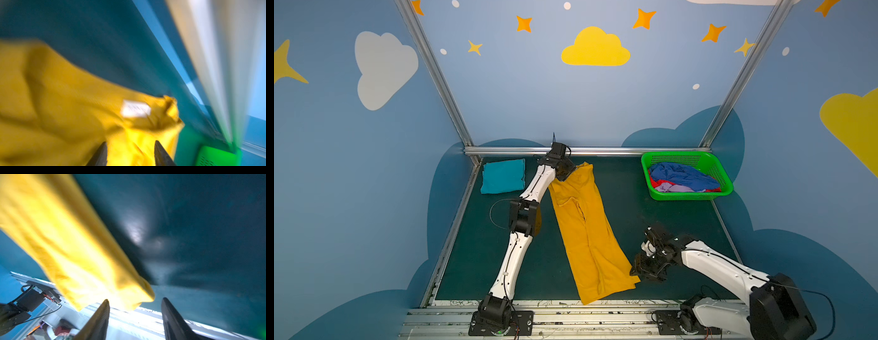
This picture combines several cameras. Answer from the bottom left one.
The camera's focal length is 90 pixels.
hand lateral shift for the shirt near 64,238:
left 2.5 in
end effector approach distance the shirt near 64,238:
1.0 in
